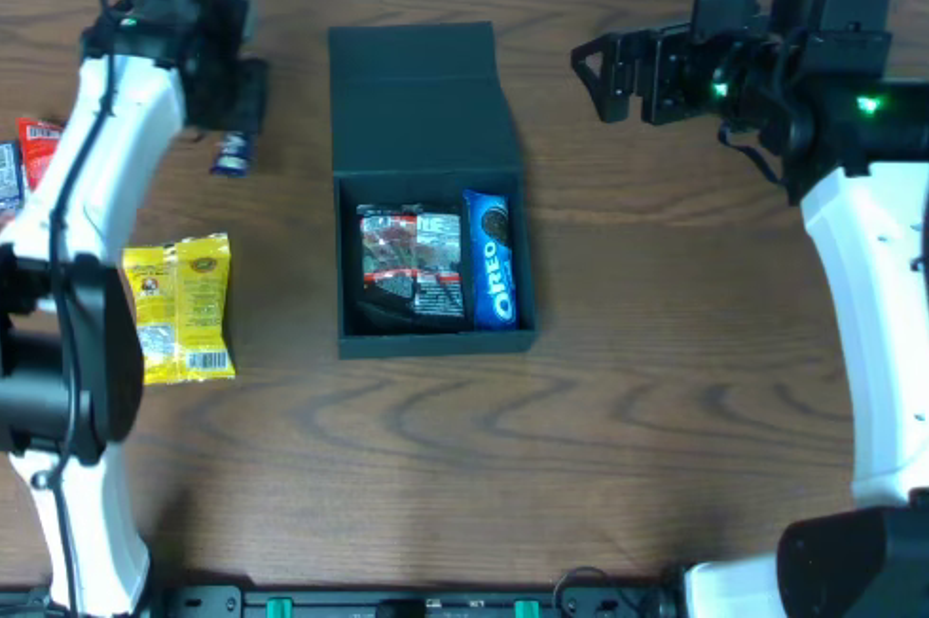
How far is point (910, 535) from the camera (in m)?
0.39
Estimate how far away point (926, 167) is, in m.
0.46
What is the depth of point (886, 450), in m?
0.42
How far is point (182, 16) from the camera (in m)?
0.67
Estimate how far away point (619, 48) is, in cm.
61.3
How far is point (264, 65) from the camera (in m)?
0.79
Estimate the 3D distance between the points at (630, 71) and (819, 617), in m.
0.37
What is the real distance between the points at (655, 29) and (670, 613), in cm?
45.4
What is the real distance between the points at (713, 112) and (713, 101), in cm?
1.3
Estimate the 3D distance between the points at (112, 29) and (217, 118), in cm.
18.3
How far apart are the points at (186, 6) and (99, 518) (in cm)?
38.6
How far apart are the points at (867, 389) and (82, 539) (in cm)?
50.1
